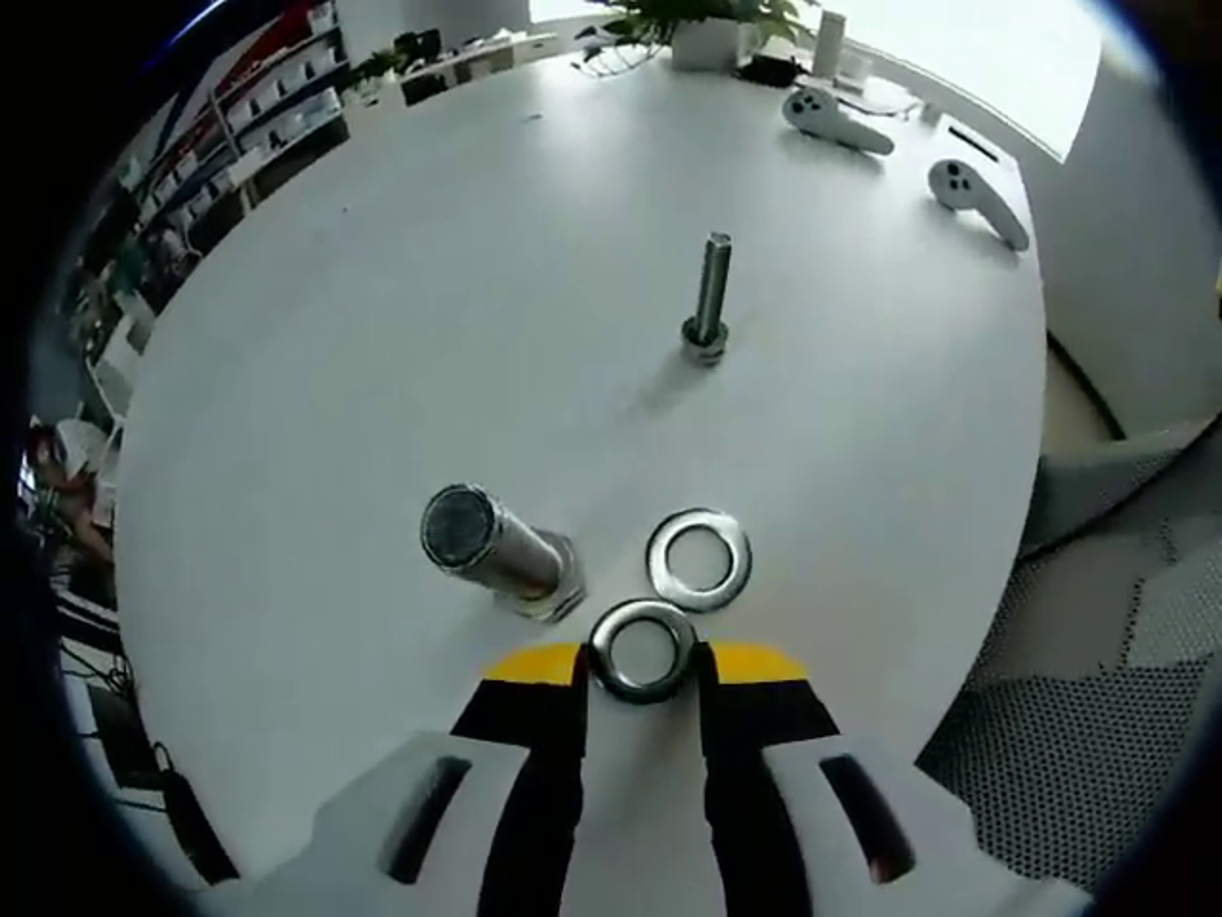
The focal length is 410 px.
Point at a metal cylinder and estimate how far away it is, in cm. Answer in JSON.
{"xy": [718, 247], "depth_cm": 11.8}
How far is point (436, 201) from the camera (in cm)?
25.4
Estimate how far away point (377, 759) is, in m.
0.103
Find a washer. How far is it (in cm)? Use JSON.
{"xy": [697, 600], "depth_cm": 13.0}
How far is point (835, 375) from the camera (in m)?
0.167
